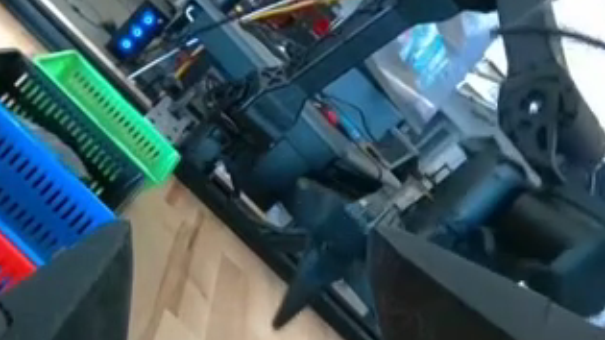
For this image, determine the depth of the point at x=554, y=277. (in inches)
15.8 in
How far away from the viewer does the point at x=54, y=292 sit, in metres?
0.074 m
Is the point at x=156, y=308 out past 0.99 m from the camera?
no
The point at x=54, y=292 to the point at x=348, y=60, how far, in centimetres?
66.8 cm
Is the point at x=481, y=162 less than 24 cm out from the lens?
no
